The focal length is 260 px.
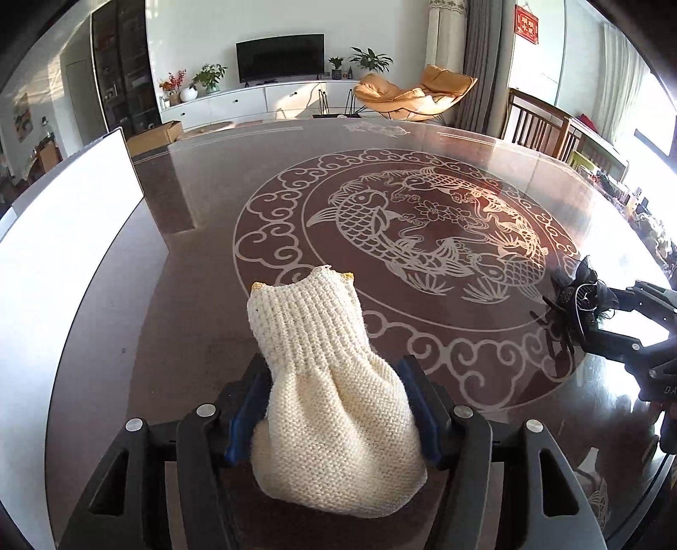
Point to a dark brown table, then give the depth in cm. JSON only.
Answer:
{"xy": [423, 178], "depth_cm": 26.8}

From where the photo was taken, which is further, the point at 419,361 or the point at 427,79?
the point at 427,79

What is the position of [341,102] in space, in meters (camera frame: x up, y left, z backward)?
(1.847, -0.094, -2.041)

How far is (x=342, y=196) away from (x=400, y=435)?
8.32 inches

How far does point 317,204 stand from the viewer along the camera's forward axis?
226 mm

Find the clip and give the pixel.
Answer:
(576, 301)

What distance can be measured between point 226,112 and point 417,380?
2.857 meters

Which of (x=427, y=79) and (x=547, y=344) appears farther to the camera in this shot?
(x=427, y=79)

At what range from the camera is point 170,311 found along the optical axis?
0.500ft

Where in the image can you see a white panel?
[64, 237]

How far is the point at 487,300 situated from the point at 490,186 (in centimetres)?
20.7

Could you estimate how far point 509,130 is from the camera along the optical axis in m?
1.606

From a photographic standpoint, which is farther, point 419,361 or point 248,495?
point 419,361

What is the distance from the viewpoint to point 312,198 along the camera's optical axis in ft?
0.764

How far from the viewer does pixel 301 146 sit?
328 mm

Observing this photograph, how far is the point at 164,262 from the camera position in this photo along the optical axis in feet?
0.596

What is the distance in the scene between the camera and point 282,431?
71 mm

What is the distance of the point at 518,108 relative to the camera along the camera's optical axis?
4.534 feet

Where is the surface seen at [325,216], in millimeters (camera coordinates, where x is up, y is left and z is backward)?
(63, 5, -213)

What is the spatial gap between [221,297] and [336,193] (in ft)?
0.484

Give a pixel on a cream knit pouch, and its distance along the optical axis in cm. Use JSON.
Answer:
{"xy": [326, 381], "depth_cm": 8.6}
